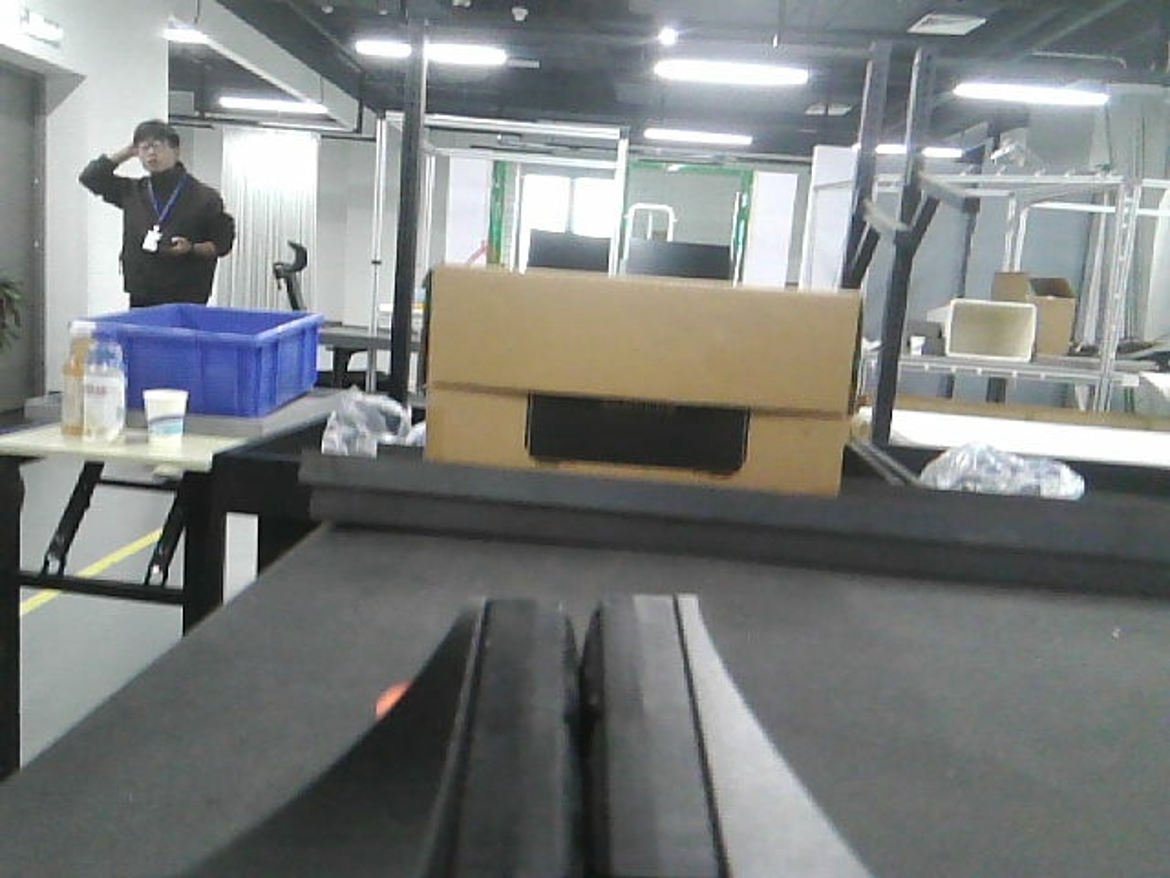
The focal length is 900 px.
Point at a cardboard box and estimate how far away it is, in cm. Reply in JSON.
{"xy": [717, 383], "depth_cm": 96.0}
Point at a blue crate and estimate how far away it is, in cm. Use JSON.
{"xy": [242, 364], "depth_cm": 153.2}
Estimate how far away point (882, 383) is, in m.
1.88
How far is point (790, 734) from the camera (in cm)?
60.9
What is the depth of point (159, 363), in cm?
153.9
